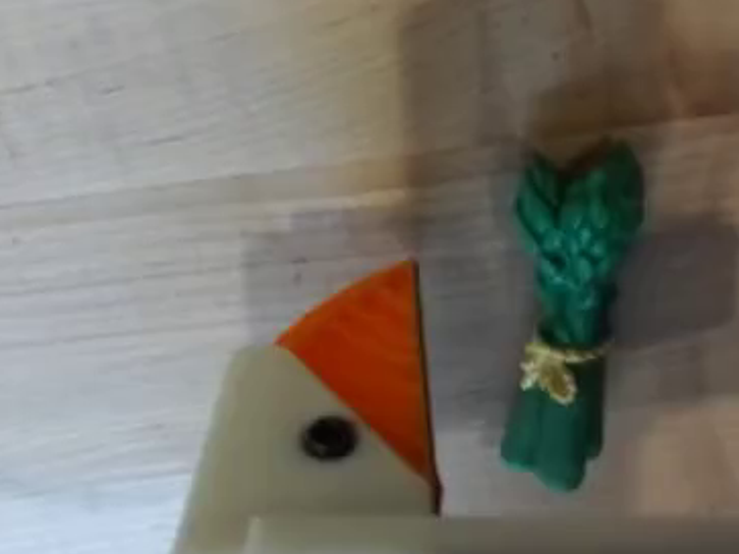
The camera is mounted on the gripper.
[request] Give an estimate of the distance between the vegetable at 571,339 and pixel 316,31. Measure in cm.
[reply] 10.3 cm
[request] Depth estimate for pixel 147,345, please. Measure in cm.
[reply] 21.7 cm
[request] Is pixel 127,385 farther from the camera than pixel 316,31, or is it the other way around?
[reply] pixel 127,385
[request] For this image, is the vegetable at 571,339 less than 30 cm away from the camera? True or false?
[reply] true
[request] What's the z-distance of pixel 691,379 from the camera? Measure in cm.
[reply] 22.8 cm
